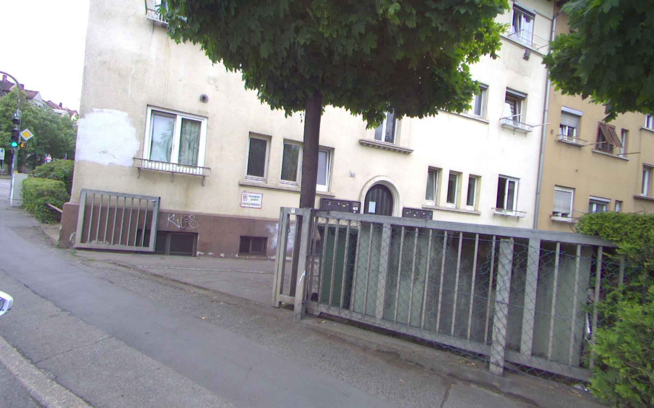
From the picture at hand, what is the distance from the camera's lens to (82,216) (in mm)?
6466

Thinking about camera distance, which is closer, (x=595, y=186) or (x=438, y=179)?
(x=438, y=179)

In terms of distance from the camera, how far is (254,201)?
8.06 meters

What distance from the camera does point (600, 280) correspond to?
264 cm

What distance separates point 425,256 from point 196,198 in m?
5.73

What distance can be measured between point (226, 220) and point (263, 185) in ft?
3.89

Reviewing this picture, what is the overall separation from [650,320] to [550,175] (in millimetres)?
12176

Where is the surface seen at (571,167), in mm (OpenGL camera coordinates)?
(9462, 1707, -13110)

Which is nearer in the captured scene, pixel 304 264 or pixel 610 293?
pixel 610 293

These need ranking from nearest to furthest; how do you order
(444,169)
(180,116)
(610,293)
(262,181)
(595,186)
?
(610,293)
(180,116)
(262,181)
(444,169)
(595,186)

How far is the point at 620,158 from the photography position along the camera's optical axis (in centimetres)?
1418

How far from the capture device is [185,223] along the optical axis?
24.0 feet

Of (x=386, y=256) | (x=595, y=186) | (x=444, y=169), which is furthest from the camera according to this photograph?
(x=595, y=186)

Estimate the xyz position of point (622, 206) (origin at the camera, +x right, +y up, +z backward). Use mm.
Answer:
(12642, 264, -14469)

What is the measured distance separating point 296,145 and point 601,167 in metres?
13.0

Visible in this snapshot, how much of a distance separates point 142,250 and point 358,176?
5.45m

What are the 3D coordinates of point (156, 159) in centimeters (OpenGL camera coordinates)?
(-370, 111, -725)

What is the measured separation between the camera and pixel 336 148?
887cm

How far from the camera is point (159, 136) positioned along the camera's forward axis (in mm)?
7336

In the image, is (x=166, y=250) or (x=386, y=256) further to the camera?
(x=166, y=250)

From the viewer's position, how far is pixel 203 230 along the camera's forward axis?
748 centimetres

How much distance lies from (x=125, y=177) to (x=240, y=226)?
253cm

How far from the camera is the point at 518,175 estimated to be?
471 inches
